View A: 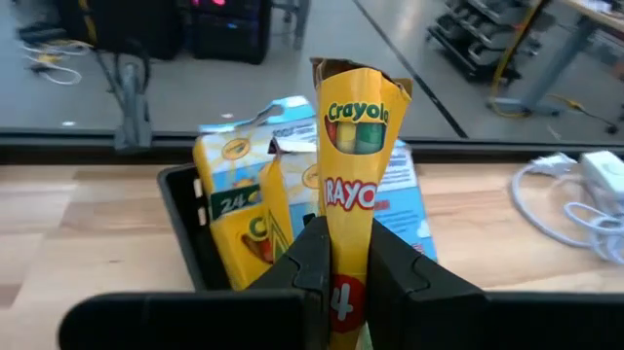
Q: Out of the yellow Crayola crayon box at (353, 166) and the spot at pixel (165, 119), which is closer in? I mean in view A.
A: yellow Crayola crayon box at (353, 166)
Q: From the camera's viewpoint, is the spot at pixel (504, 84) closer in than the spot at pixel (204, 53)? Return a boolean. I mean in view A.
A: False
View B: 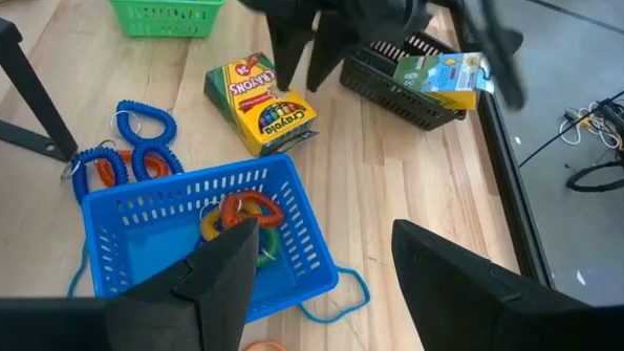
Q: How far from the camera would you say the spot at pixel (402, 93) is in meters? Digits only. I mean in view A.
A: 0.09
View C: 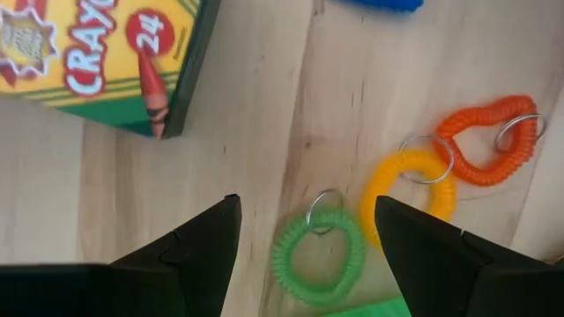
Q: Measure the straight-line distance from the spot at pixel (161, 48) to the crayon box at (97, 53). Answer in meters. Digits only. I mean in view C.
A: 0.02
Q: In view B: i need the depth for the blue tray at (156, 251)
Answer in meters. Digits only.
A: 0.27
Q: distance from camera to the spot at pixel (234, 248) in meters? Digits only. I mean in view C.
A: 0.10
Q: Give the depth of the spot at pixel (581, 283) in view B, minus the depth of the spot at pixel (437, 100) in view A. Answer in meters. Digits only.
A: -0.82
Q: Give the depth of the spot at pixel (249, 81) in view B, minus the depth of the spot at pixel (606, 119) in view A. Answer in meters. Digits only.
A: -2.25
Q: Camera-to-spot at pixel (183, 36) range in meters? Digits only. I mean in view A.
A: 2.07
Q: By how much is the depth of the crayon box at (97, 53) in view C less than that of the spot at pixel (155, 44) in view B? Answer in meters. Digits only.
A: 0.27
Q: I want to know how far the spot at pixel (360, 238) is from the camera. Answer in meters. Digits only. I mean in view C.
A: 0.15
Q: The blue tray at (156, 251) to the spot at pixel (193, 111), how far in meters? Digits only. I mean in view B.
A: 0.14
